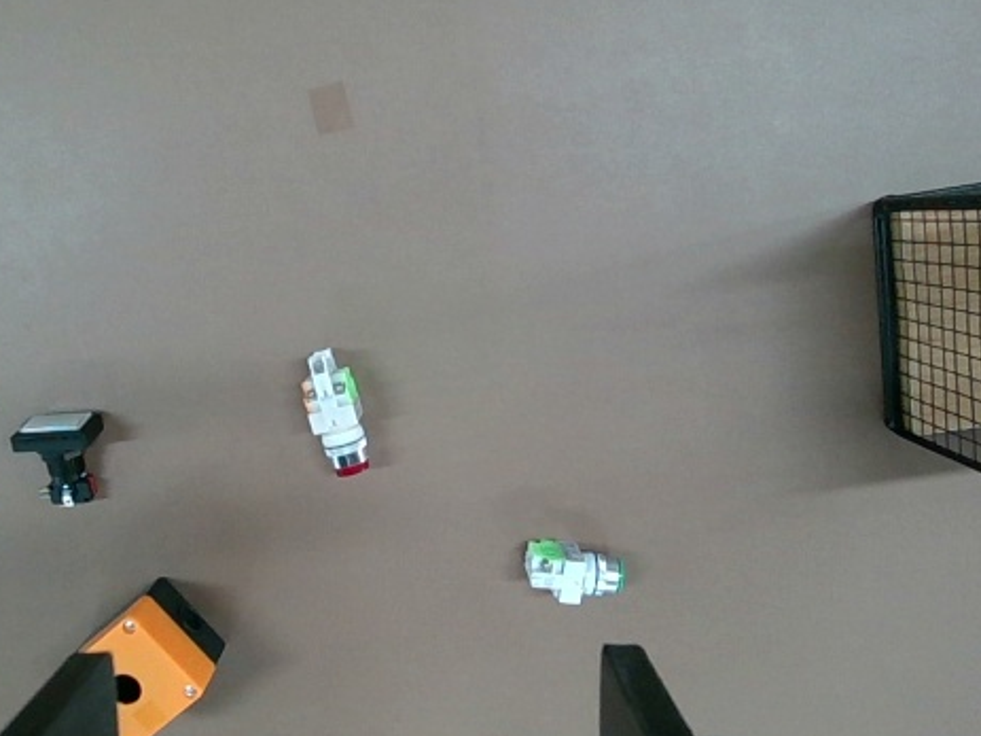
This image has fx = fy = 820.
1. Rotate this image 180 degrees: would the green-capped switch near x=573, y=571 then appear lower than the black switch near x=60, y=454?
No.
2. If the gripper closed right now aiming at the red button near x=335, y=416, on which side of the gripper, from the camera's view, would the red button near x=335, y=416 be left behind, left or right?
Left.
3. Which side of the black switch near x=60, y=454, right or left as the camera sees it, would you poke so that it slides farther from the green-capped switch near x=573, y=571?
Right.
